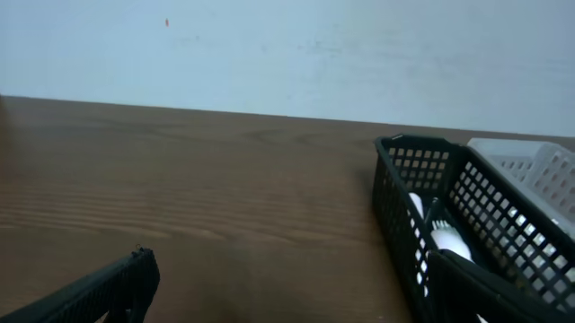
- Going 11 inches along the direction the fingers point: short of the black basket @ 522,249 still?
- No.
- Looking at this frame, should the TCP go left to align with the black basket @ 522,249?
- No.
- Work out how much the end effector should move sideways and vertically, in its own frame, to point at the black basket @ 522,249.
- Right 8.7 inches, down 4.9 inches.
